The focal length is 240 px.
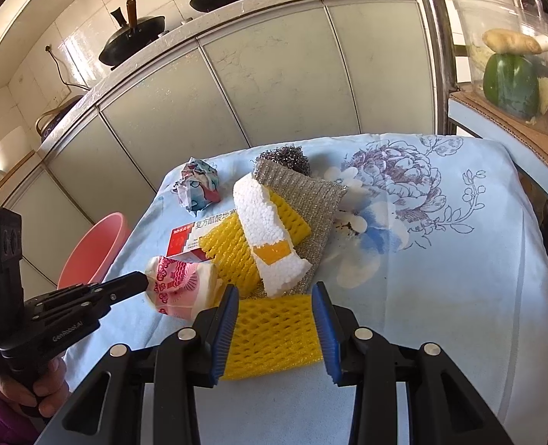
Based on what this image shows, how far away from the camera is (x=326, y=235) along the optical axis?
0.632 ft

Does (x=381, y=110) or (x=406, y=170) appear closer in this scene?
(x=406, y=170)

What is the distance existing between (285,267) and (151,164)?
2.561 ft

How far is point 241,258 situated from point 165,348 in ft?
0.378

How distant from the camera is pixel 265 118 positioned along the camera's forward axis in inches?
28.40

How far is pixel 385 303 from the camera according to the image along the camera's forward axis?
0.487ft

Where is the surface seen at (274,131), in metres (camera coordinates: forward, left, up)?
(0.758, -0.003, 0.306)

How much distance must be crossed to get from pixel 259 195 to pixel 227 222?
3.8 centimetres

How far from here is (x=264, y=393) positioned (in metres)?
0.132

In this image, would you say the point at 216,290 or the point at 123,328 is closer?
the point at 216,290

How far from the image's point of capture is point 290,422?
112 mm

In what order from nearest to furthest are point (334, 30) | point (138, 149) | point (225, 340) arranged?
point (225, 340)
point (334, 30)
point (138, 149)

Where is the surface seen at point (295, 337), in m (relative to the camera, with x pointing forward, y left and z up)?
(0.138, -0.014, -0.073)

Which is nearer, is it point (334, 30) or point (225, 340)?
point (225, 340)

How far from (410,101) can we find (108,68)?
4.975ft

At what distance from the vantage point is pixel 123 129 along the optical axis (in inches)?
25.16

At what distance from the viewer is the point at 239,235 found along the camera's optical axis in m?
0.184

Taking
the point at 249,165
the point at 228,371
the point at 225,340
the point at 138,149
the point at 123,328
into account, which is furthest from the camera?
the point at 138,149

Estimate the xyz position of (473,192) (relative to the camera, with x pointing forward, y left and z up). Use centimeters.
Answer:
(16.7, -19.4, 3.1)

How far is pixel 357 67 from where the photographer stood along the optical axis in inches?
24.73

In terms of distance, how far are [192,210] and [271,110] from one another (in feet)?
1.801

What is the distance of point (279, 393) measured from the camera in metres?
0.130

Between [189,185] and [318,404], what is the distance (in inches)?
10.39
